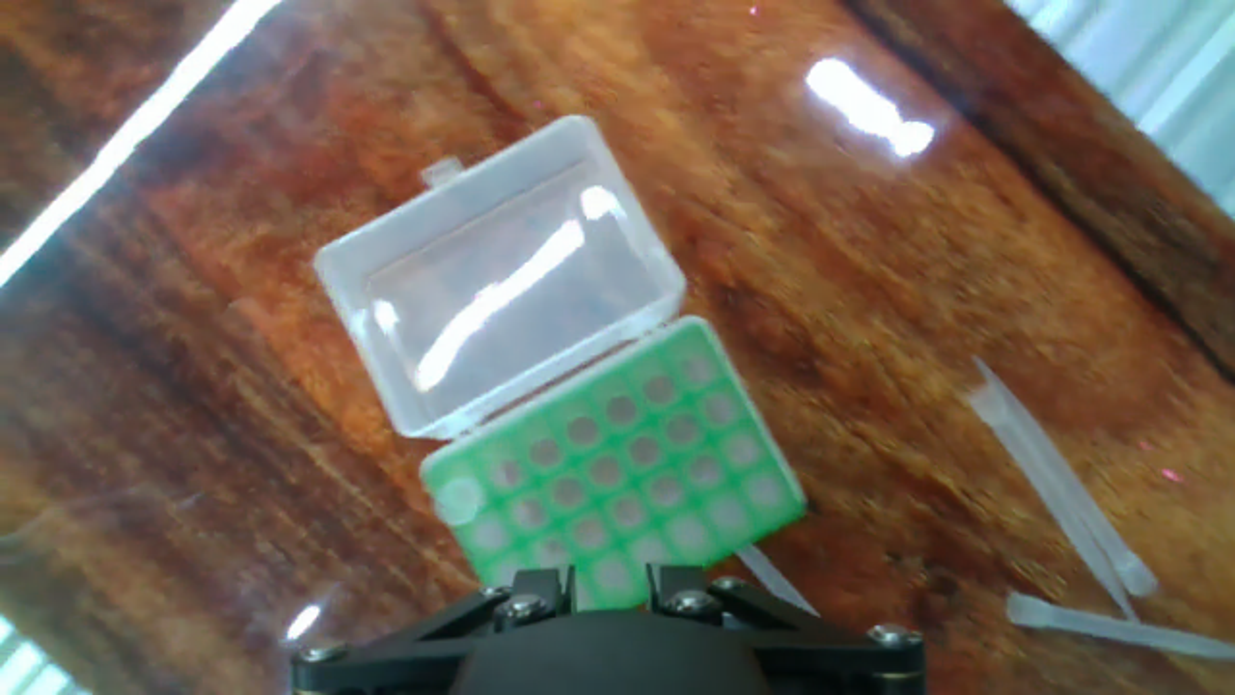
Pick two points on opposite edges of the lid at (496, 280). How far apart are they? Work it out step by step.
Real size ≈ 16.4 cm
Opposite edges: (362, 354), (638, 203)
Apparent size = sqrt((638 - 362)^2 + (354 - 203)^2) = 315 px
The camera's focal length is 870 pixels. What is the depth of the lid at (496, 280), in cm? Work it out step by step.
Depth = focal length * real size / apparent size = 870 * 16.4 / 315 = 45.3 cm
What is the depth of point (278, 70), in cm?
45.3
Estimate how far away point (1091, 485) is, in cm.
46.3
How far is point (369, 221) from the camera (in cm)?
45.6
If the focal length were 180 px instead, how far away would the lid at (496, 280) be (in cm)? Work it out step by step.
Depth = focal length * real size / apparent size = 180 * 16.4 / 315 = 9.4 cm
